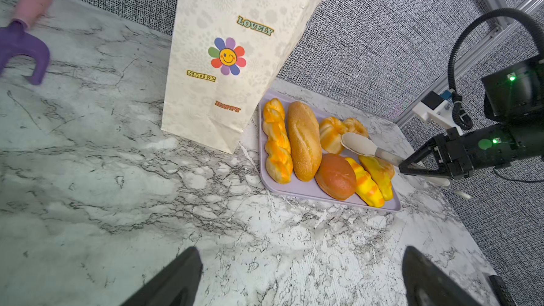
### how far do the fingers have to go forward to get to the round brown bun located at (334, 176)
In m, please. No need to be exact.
0.26

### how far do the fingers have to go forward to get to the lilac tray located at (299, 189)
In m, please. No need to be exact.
0.24

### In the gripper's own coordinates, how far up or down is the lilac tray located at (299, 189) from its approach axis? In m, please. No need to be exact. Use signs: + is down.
0.16

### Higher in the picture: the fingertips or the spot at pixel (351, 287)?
the fingertips

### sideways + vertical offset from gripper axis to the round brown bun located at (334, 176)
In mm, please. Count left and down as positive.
[-73, 147]

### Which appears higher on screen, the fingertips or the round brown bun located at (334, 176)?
the round brown bun located at (334, 176)

